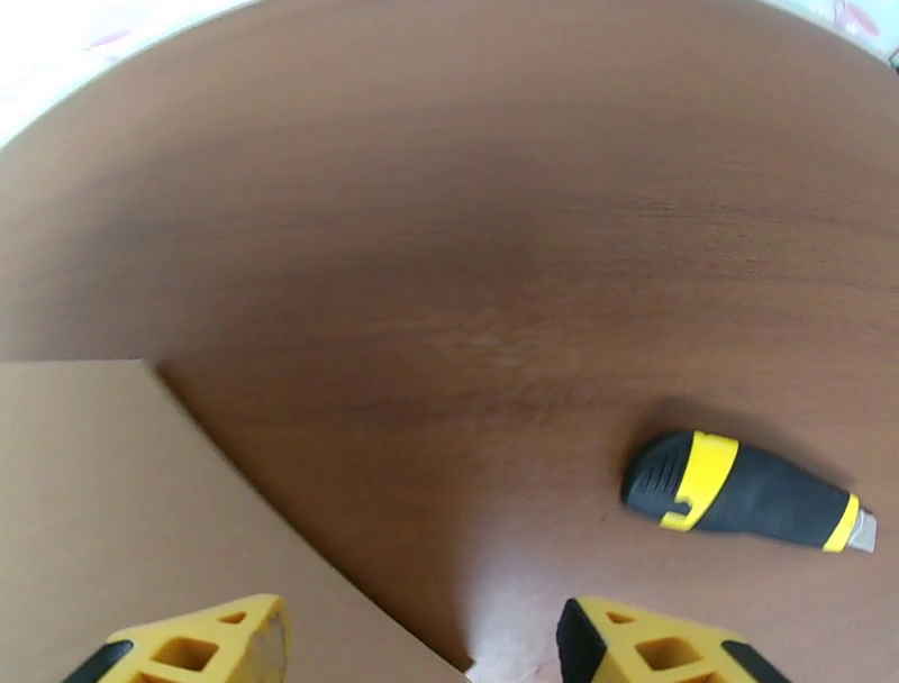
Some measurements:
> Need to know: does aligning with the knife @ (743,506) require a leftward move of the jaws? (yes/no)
no
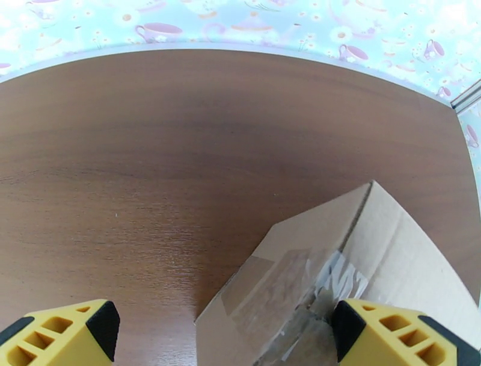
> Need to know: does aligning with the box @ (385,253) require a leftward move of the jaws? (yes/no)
no
